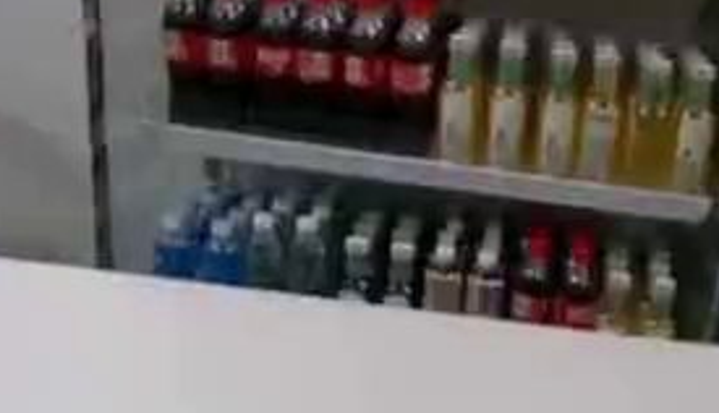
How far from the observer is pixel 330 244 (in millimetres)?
1485

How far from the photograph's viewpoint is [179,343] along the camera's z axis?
590 millimetres

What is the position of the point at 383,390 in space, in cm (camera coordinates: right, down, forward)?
(1.5, 11.5, 54.3)

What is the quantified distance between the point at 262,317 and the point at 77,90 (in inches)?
62.58

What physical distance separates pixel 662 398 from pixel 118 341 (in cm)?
35.7

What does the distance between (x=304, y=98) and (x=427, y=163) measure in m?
0.221

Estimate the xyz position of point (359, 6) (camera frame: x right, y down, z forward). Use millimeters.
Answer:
(8, -297, 1371)

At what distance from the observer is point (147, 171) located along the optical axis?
1.648 metres

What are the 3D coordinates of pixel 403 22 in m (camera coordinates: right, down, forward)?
(0.074, -0.279, 1.376)

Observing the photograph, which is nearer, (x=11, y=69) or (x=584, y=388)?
(x=584, y=388)

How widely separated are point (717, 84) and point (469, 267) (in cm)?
49.3

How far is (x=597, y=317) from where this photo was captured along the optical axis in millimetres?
1367

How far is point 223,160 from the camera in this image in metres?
1.675

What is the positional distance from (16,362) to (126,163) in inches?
42.43

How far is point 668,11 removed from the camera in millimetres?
1563

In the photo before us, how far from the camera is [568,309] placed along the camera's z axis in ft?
4.474

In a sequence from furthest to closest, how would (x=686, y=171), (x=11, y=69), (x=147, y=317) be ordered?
(x=11, y=69), (x=686, y=171), (x=147, y=317)

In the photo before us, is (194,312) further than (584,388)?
Yes

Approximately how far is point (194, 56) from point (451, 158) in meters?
0.410

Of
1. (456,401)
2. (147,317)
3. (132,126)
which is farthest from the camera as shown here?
(132,126)

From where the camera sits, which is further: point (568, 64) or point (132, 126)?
point (132, 126)

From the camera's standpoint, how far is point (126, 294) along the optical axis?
2.179 ft

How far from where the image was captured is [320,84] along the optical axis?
138.8cm
